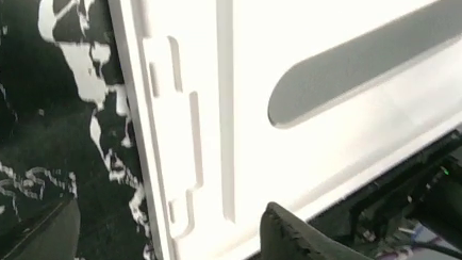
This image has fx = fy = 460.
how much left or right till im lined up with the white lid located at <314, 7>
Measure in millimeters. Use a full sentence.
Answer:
Centering the tool tip on the white lid located at <314, 7> calls for a sideways translation of 64 millimeters right.
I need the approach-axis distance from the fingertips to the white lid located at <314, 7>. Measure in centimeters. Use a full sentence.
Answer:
The forward distance from the fingertips along the tool axis to the white lid located at <314, 7> is 9.5 centimeters.
